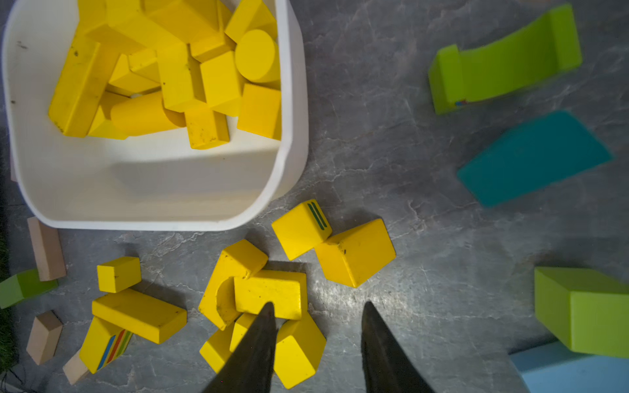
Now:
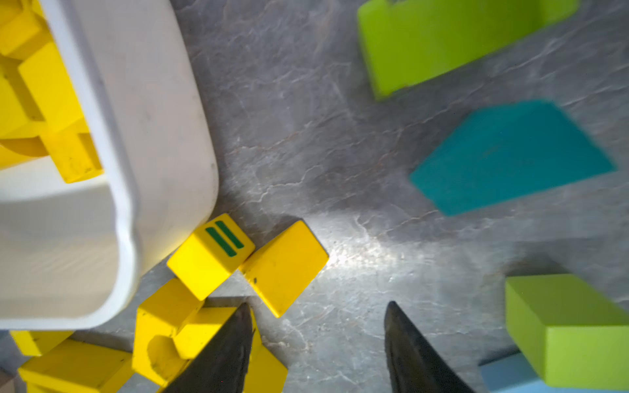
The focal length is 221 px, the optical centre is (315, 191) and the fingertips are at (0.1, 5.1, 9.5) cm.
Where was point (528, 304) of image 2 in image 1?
[554, 279]
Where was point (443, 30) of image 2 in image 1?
[492, 70]
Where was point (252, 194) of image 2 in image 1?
[327, 174]
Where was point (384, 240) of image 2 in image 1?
[430, 223]
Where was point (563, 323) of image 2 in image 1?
[585, 290]
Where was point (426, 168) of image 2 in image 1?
[471, 165]
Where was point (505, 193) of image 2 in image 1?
[534, 183]
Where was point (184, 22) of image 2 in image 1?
[305, 50]
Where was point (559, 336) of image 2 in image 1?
[581, 301]
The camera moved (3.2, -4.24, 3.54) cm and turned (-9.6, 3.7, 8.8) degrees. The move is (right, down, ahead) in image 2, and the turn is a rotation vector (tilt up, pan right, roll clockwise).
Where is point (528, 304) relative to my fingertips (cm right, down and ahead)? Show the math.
Match in image 1: (554, 279)
Lens distortion: small
Corrected for the turn = (554, 279) rotated by (9.6, -3.7, -8.8) degrees = (524, 202)
Shift in y = 202 − 304 = -102 px
Pixels from centre = 202 − 191 = 11 px
Depth = (focal length × move down − pixels from centre × move ahead) ÷ shift = (221 × (-4.24) − 11 × 3.54) ÷ (-102) = (-937.04 − 38.94) ÷ (-102) = -975.98 ÷ (-102) = 9.6 cm
Right of the camera ≈ 9.2 cm
Down from the camera ≈ 4.6 cm
From the fingertips = (right, down, depth) − fingertips = (9.2, 4.6, 9.6) − (0.1, 5.1, 9.5) = (9.1, -0.5, 0.1) cm
Between the fingers? no
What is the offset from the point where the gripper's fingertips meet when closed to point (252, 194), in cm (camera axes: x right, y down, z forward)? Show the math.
Match in image 1: (327, 174)
Lens distortion: small
Corrected for the turn = (327, 174) rotated by (9.6, -3.7, -8.8) degrees = (307, 135)
Shift in y = 135 − 194 = -59 px
Pixels from centre = 135 − 191 = -56 px
Depth = (focal length × move down − pixels from centre × move ahead) ÷ shift = (221 × (-4.24) − (-56) × 3.54) ÷ (-59) = (-937.04 − (-198.24)) ÷ (-59) = -738.8 ÷ (-59) = 12.5 cm
Right of the camera = (x − centre x) × depth ÷ focal length = (252 − 315) × 12.5 ÷ 221 = -3.6 cm
Down from the camera = (y − centre y) × depth ÷ focal length = (194 − 191) × 12.5 ÷ 221 = 0.2 cm
From the fingertips = (right, down, depth) − fingertips = (-3.6, 0.2, 12.5) − (0.1, 5.1, 9.5) = (-3.7, -4.9, 3.0) cm
Between the fingers? no
